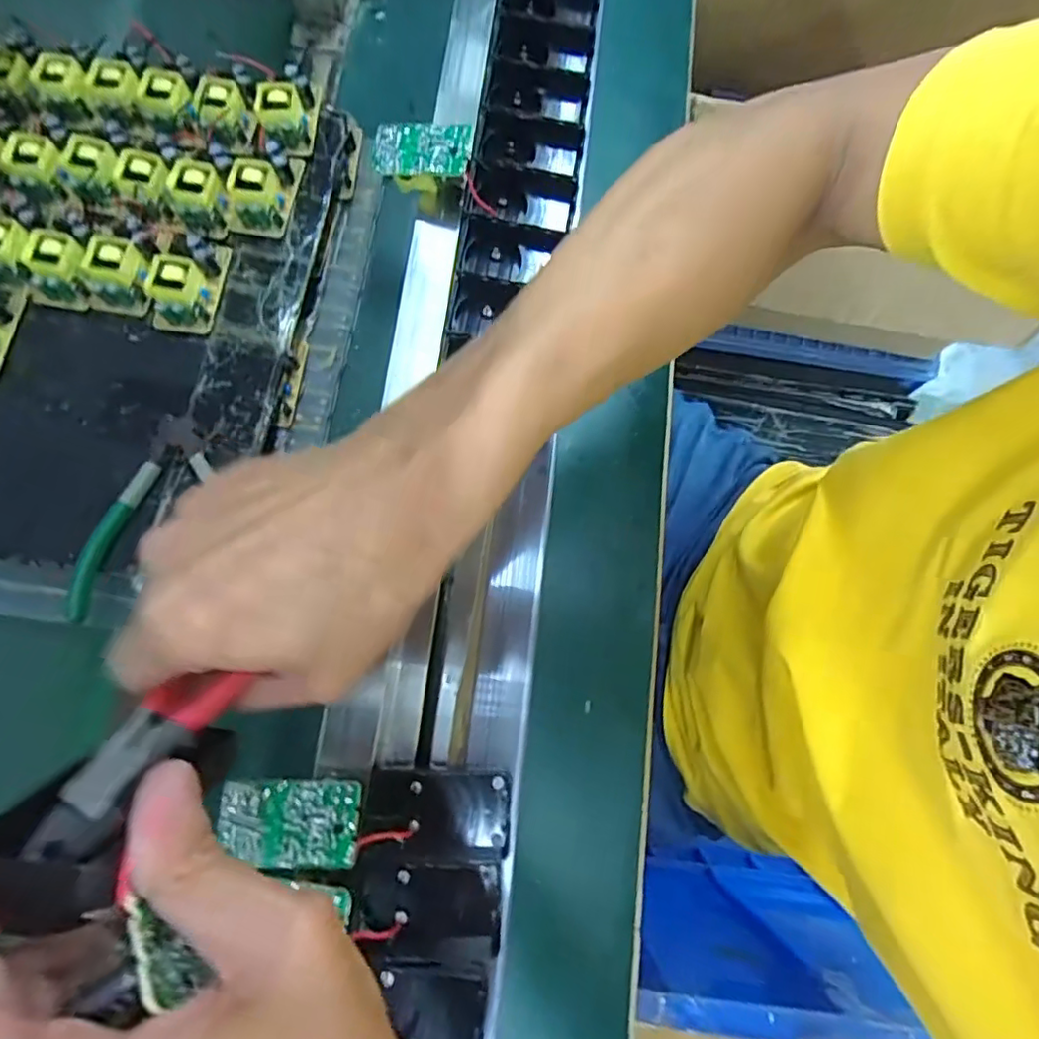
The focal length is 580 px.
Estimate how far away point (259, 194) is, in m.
0.382
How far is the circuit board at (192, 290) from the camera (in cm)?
37.9
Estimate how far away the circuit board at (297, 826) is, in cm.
27.6
